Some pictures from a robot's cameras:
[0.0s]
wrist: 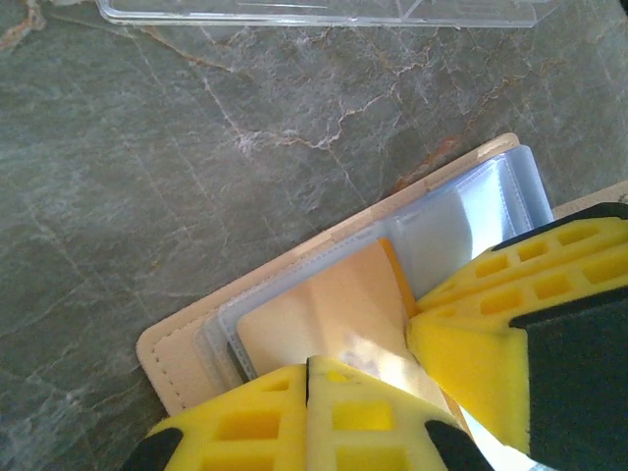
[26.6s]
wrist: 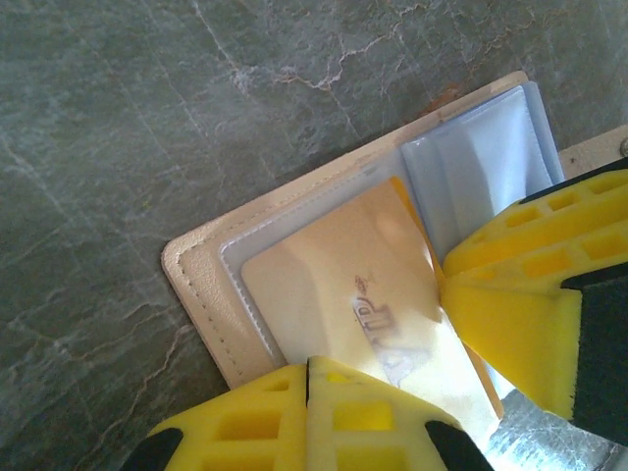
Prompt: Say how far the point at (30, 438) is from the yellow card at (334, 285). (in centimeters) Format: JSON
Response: {"estimate_cm": 7.0}

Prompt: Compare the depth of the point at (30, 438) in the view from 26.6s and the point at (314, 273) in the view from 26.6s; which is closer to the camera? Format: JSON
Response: {"estimate": "point at (30, 438) in the view from 26.6s"}

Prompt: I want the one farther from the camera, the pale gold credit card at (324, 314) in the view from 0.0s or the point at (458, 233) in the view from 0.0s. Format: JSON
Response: {"estimate": "point at (458, 233) in the view from 0.0s"}

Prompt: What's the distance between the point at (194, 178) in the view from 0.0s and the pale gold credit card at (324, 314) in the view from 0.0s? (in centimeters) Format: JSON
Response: {"estimate_cm": 5.0}

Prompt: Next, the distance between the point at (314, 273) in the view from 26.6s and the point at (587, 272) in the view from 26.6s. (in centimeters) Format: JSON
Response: {"estimate_cm": 6.1}

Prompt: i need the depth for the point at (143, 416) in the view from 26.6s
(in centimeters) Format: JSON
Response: {"estimate_cm": 7.9}

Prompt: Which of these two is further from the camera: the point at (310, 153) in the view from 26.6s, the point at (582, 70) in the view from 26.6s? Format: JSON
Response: {"estimate": "point at (582, 70) in the view from 26.6s"}

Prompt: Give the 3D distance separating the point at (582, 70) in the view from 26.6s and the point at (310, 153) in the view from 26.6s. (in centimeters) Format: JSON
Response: {"estimate_cm": 18.8}

